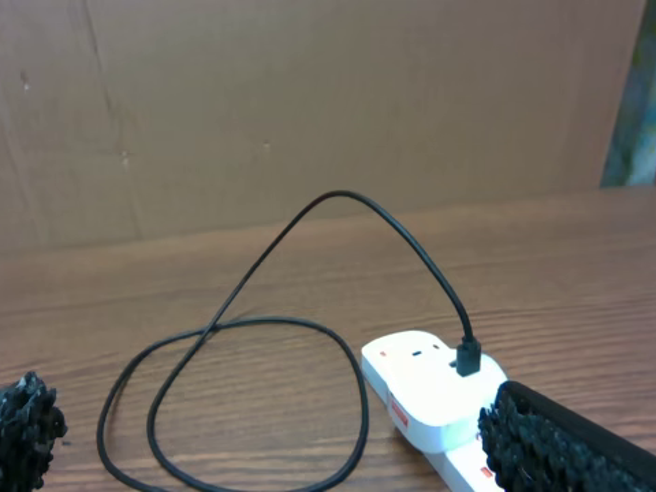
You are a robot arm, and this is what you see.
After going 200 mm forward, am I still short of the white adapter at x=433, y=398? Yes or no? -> no
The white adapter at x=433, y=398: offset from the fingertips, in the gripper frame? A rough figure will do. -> The gripper should go 9 cm to the right, 13 cm down and 13 cm forward.
